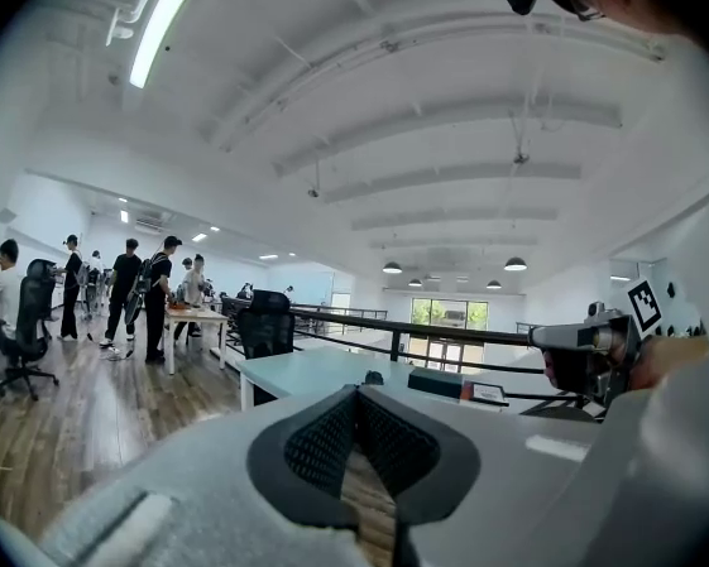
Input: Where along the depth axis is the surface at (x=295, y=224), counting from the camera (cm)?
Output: 400.8cm
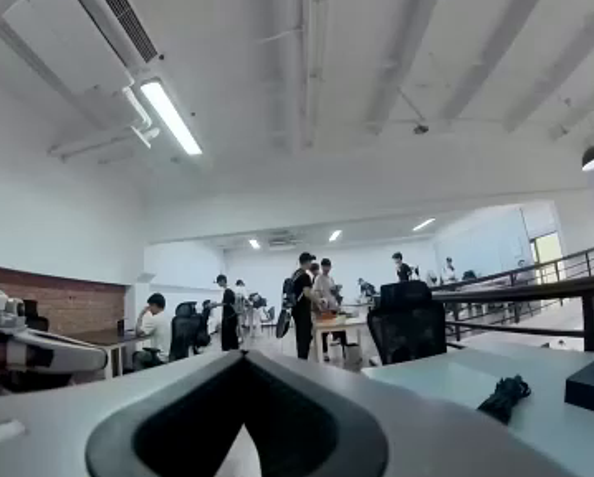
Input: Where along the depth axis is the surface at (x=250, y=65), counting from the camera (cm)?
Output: 227.8cm
